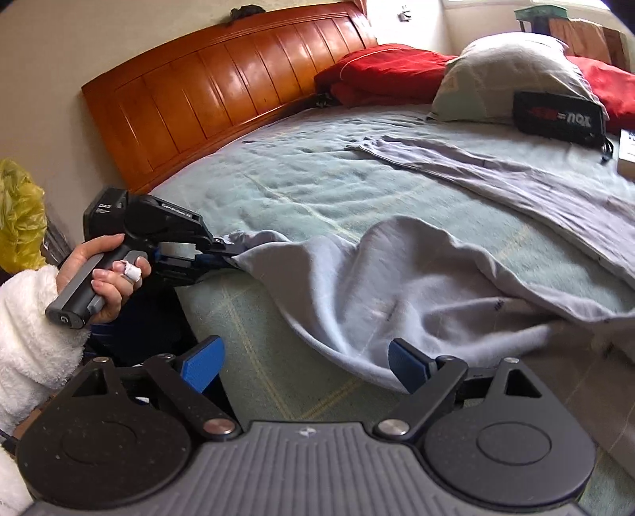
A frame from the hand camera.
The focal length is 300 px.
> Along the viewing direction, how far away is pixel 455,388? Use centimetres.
7.2
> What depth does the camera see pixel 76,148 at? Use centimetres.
84.6
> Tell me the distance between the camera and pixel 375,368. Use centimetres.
17.4
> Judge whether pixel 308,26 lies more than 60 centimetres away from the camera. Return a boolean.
True
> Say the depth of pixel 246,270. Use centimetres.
30.0
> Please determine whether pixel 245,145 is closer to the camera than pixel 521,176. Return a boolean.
False
